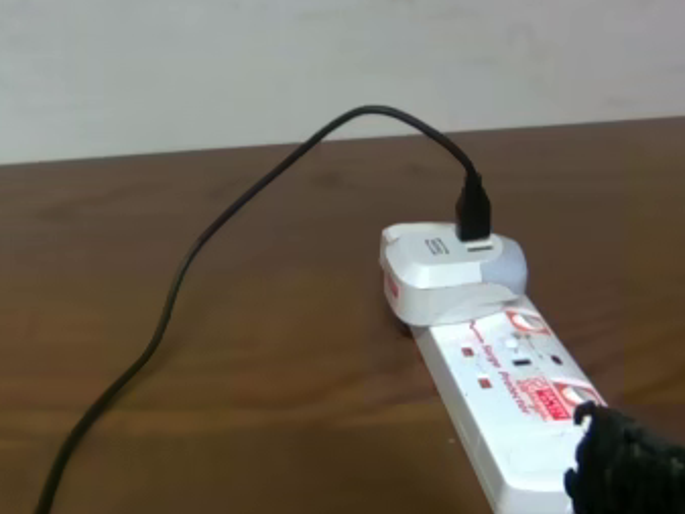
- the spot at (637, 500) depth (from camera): 89 mm
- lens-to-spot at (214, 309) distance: 397 mm
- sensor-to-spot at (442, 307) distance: 350 mm
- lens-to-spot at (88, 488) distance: 283 mm
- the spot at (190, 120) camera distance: 594 mm
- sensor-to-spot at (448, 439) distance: 319 mm
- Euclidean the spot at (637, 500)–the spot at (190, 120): 558 mm
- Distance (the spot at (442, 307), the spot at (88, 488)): 193 mm
